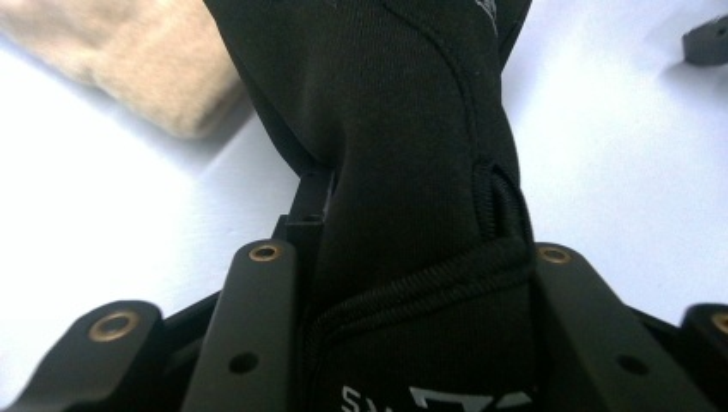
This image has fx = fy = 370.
Let me check the distance from the beige glove at (129, 59) to the black glove at (404, 146). Round it.

The 3D distance between the beige glove at (129, 59) and the black glove at (404, 146) comes to 0.14 m.

what depth is the black glove at (404, 146) at
Round it.

The z-distance from the camera to the black glove at (404, 146) is 0.07 m.

Looking at this photo, is point (459, 28) or the beige glove at (129, 59) farther from where the picture was taken?

Of the pair point (459, 28) and the beige glove at (129, 59), the one farther out is the beige glove at (129, 59).

Give me the difference in range between point (117, 141) and point (485, 251), the first being farther. Round it.

The depth gap between point (485, 251) and the farther point (117, 141) is 0.10 m.

How far is it from point (459, 28) over to point (146, 79)? Round it.

In the real scene, point (459, 28) and point (146, 79) are separated by 0.13 m, point to point.

depth from camera for point (242, 172)
Round it.

The camera's distance to point (242, 172) comes out to 0.16 m.

